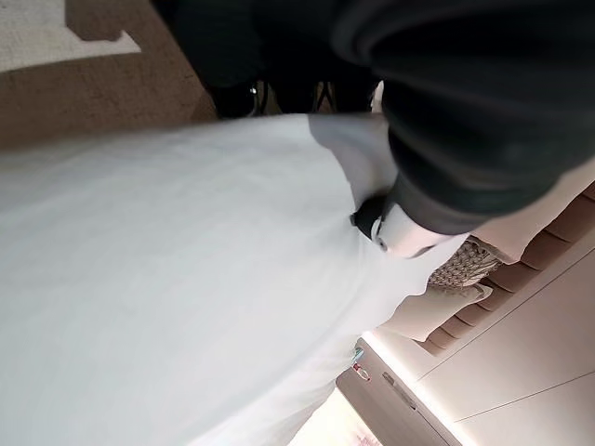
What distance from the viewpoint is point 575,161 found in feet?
0.449

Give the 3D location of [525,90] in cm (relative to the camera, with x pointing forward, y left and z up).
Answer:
(10.6, -8.1, 5.4)

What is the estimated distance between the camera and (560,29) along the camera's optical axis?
0.089 metres

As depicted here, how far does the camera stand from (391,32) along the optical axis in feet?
0.404

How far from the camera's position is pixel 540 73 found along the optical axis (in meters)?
0.101

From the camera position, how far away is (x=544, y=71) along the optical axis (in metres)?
0.100

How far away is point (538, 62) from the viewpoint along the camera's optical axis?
99mm

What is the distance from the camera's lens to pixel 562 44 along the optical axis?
0.306 ft

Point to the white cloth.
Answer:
(166, 279)

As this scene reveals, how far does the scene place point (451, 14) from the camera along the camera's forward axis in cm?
10.6
